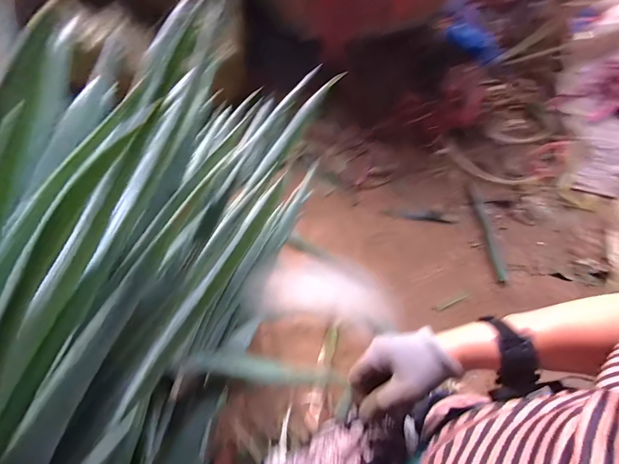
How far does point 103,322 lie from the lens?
0.246m

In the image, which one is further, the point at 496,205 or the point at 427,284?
the point at 496,205

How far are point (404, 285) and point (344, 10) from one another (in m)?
0.886

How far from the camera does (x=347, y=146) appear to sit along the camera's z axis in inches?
39.45

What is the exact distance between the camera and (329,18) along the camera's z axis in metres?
1.075

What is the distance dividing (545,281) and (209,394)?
0.843 metres

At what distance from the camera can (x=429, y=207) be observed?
90.7cm

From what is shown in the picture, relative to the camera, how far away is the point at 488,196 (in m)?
0.941

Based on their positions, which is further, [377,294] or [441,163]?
[441,163]

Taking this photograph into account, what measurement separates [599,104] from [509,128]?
0.281 meters

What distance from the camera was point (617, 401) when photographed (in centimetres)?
19.6

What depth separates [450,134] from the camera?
103.5 cm

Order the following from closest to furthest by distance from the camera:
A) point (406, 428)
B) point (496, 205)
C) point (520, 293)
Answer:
point (406, 428) < point (520, 293) < point (496, 205)

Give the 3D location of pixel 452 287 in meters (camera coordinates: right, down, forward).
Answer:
(0.366, 0.142, 0.832)

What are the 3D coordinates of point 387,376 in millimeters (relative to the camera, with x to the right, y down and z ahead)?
(89, 164, 372)

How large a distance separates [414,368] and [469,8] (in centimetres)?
128.2

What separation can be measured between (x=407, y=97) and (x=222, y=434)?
1.095m

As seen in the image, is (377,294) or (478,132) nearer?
(377,294)

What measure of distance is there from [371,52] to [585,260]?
2.906 feet

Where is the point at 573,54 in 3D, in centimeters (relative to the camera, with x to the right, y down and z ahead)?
(89.9, -60.3, 108.8)

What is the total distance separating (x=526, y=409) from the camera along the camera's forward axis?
257 mm

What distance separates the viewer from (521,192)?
0.935 m

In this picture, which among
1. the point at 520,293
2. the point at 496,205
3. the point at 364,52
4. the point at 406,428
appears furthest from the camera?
the point at 364,52
